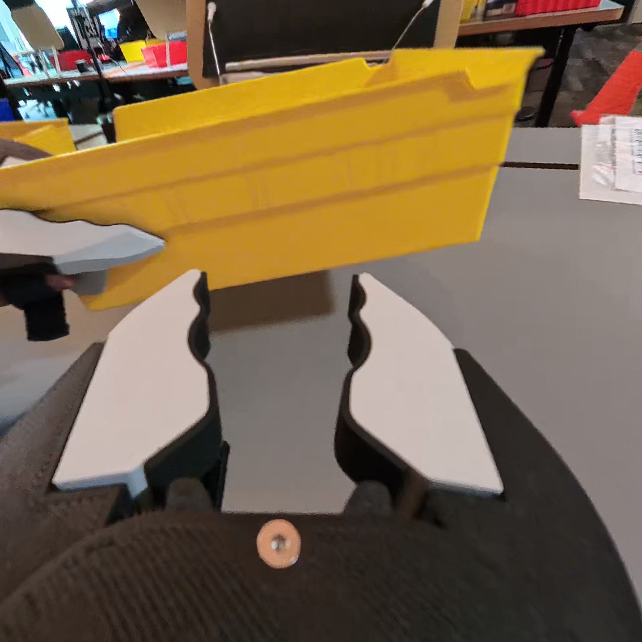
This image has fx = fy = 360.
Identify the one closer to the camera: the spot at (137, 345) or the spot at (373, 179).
The spot at (137, 345), I think.
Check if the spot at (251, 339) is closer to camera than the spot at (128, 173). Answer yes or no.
no
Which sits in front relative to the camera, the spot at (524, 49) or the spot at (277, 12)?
The spot at (524, 49) is nearer.
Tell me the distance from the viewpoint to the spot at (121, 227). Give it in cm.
Roughly 18.2 centimeters.
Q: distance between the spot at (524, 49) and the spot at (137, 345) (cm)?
They're about 21.0 centimeters apart.
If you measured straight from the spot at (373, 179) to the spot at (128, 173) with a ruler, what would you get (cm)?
13.0 centimeters or so.
